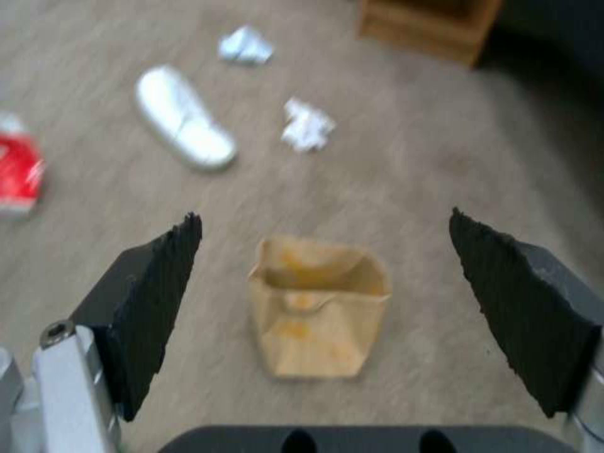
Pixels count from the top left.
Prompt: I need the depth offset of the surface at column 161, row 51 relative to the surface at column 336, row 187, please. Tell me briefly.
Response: 163 mm farther.

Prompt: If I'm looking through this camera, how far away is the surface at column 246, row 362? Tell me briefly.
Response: It's roughly 380 mm from the lens.

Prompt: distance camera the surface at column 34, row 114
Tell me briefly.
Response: Its depth is about 551 mm.

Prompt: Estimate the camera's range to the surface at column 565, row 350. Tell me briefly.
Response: The depth is 75 mm.

